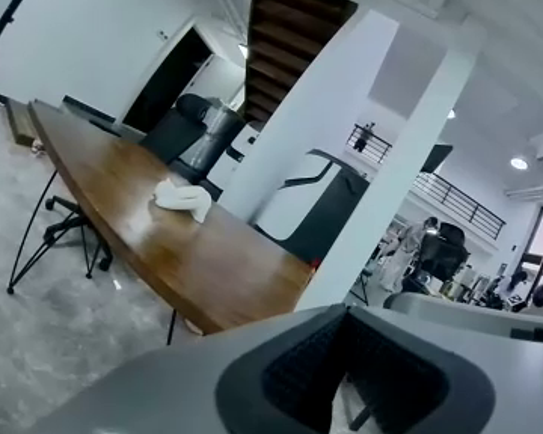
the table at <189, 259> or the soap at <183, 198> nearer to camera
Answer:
For the table at <189, 259> versus the soap at <183, 198>, closer to the camera is the table.
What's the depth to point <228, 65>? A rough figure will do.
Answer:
The distance between the lens and point <228, 65> is 385 centimetres.
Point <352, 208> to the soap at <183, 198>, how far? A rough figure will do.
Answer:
Measured point to point, point <352, 208> and the soap at <183, 198> are 133 centimetres apart.
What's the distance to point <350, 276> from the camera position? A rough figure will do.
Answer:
In camera coordinates, point <350, 276> has a depth of 124 centimetres.
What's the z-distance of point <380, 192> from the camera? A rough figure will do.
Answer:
Relative to the camera, point <380, 192> sits at a depth of 119 centimetres.
